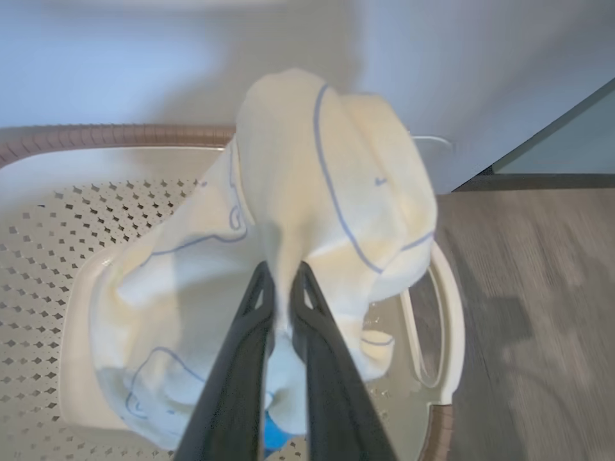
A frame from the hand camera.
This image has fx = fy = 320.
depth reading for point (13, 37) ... 12.3 cm
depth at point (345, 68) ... 17.2 cm
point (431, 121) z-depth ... 23.3 cm
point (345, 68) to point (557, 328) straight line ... 42.5 cm
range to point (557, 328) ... 39.9 cm
